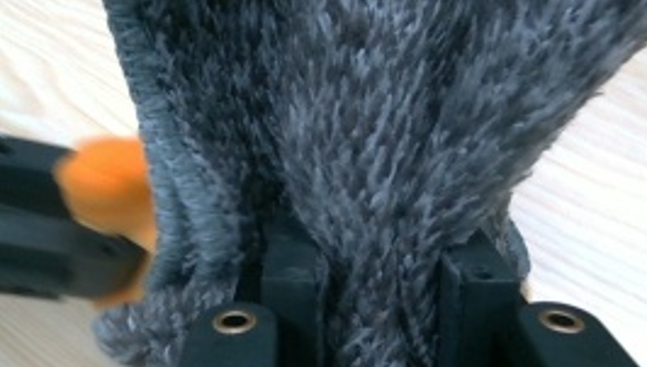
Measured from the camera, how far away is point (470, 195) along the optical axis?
0.255 ft

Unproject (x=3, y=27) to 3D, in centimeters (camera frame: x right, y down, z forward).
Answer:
(-19.0, -9.2, 31.5)

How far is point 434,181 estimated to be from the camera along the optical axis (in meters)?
0.078

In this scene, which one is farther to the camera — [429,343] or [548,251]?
[548,251]

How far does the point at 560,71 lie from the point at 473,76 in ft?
0.036

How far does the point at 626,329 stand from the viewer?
0.212 m

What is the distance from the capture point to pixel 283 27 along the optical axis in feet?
0.268

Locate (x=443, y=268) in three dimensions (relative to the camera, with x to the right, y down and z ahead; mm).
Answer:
(18, 13, 79)

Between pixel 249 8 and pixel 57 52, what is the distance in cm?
26.7

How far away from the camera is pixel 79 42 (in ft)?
1.009

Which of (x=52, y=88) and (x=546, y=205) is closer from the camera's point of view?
(x=546, y=205)

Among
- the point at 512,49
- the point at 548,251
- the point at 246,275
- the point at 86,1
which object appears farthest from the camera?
the point at 86,1

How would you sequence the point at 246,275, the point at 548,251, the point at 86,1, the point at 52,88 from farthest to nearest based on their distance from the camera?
the point at 86,1 → the point at 52,88 → the point at 548,251 → the point at 246,275

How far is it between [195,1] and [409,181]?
42 mm

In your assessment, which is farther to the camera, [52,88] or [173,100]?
[52,88]

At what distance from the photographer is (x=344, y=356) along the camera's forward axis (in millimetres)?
82

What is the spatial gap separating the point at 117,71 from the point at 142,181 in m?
0.202

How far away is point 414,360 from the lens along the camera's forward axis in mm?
83

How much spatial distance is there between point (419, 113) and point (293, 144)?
0.066 ft

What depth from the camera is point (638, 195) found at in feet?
0.818

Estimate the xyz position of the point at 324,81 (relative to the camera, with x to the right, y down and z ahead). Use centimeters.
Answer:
(0.0, -1.5, 7.8)

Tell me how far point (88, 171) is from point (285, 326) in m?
0.061

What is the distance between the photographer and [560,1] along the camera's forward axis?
65 millimetres
